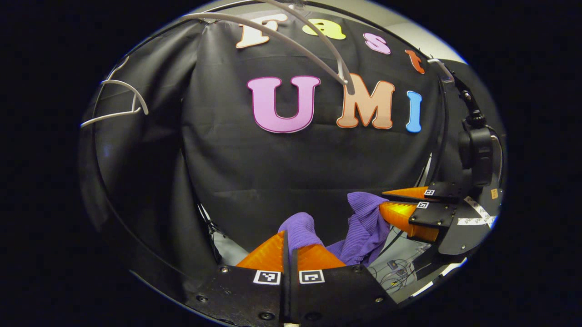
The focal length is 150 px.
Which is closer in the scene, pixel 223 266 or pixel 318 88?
pixel 223 266

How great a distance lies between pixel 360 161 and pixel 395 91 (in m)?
0.454

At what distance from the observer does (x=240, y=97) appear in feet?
1.705

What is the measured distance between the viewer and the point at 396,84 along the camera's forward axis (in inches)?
18.44

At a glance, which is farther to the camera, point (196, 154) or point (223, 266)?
point (196, 154)

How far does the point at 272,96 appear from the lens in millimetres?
511

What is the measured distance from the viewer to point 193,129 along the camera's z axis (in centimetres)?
55.3

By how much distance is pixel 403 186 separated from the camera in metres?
0.564

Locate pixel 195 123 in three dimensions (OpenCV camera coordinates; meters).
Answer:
(-0.444, -0.222, 0.546)

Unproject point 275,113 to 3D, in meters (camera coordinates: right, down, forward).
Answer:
(-0.058, -0.232, 0.533)

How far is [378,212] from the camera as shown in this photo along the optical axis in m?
0.140

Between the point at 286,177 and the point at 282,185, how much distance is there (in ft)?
0.162

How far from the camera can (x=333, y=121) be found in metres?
0.540

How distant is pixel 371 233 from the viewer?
141 millimetres

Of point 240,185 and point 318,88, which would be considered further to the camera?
point 240,185

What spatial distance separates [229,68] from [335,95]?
1.645ft

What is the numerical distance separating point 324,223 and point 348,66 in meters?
0.889

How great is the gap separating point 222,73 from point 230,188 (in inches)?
24.49

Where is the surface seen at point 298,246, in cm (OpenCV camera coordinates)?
(0.6, 7.6, 10.3)

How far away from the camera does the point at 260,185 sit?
24.56 inches

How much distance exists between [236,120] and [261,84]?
200mm
